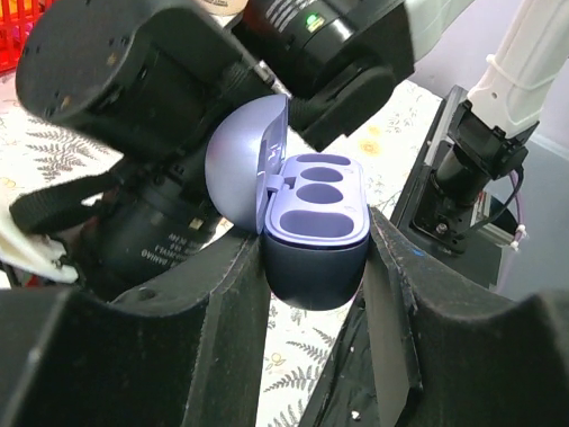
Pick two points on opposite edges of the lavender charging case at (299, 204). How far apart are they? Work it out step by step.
True size ~ 5.6 cm
Opposite edges: (236, 110), (357, 289)
Size in the image = sqrt((357 - 236)**2 + (289 - 110)**2) = 216 px
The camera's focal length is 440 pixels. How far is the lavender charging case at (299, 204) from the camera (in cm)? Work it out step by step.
Distance from the camera = focal length * true size / size in the image = 440 * 5.6 / 216 = 11.4 cm
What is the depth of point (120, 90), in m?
0.144
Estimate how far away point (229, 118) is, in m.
0.114
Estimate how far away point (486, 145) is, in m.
0.475
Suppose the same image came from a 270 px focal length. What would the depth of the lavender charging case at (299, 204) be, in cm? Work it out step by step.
Distance from the camera = focal length * true size / size in the image = 270 * 5.6 / 216 = 7.0 cm
